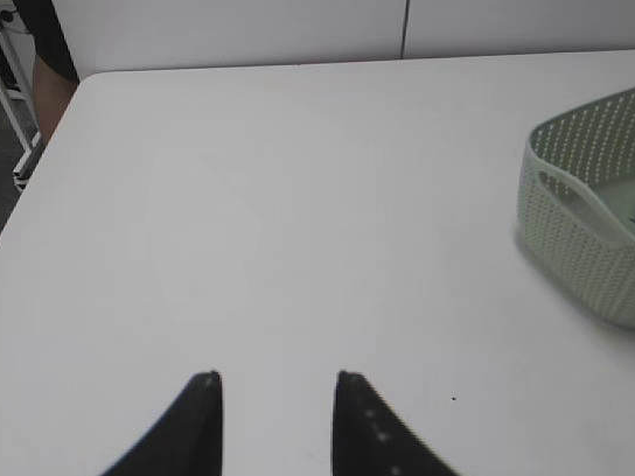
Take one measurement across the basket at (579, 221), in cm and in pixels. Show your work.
Actual size ~ 14.1 cm
Edges: (577, 107), (577, 301)
Apparent size = 301 - 107 = 194 px
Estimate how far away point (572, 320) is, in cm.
39.8
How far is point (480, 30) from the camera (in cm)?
62.1
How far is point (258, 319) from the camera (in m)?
0.422
